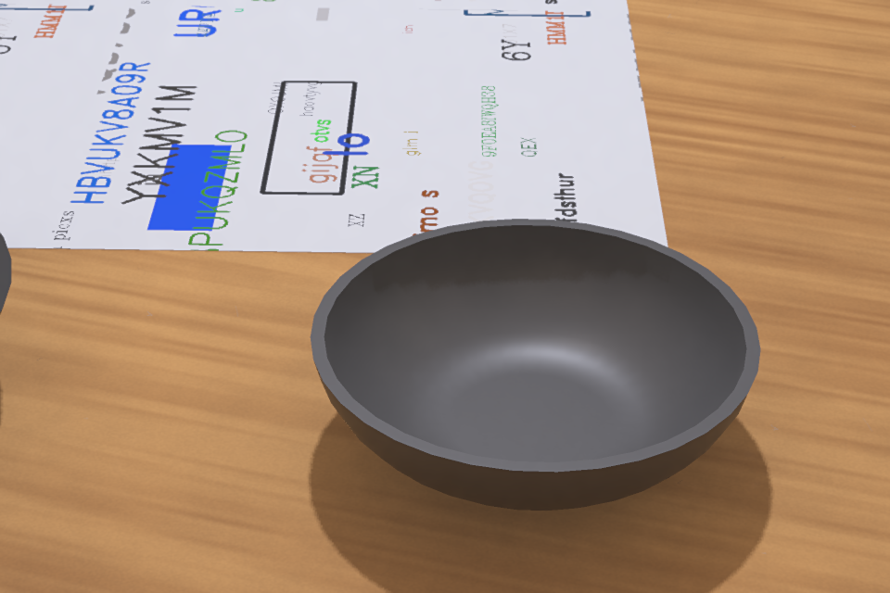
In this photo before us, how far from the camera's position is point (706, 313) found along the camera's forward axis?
42.1 cm

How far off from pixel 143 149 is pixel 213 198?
36mm

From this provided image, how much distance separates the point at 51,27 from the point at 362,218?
160 millimetres

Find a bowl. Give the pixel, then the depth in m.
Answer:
(534, 360), 0.435 m

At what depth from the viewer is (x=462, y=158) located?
1.726 feet

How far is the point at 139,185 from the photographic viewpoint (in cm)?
51.2

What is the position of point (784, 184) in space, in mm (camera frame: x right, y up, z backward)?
(95, 31, -515)

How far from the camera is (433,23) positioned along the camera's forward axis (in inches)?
23.73

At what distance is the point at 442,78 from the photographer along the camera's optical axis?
1.867 feet

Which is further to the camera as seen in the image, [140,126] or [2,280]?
[140,126]

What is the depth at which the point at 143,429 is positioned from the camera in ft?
1.373

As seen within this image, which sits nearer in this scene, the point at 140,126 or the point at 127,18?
the point at 140,126

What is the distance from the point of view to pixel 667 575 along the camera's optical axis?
14.90 inches

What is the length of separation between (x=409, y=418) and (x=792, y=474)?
8.6cm

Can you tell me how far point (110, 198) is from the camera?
505 millimetres

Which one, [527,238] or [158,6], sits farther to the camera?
[158,6]

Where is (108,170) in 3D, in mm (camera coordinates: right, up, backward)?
(-94, 35, -519)

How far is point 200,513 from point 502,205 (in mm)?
148
